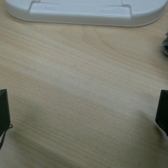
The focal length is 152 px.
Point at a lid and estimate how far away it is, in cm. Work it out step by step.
Location: (85, 10)
Edges: (8, 13), (162, 13)
Size in the image = 162 - 8 = 154 px
True size: about 14.7 cm
Depth = focal length * true size / size in the image = 152 * 14.7 / 154 = 14.5 cm
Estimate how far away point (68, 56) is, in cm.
12.8
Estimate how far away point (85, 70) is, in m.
0.121
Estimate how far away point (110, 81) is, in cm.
11.5
